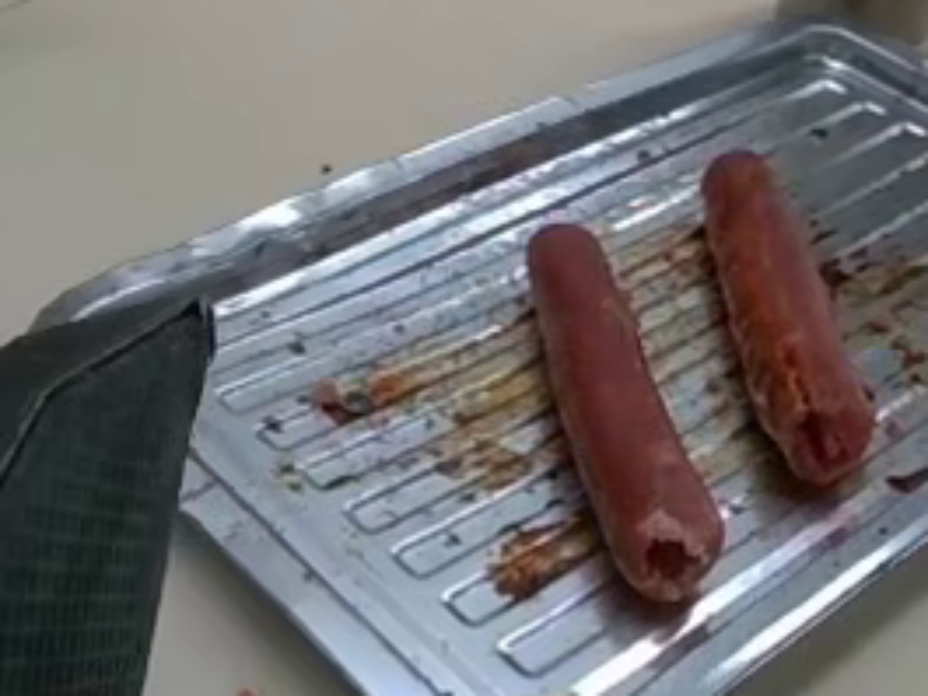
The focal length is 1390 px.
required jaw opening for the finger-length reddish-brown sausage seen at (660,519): 17 millimeters.
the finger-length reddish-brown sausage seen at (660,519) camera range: 214 millimeters.
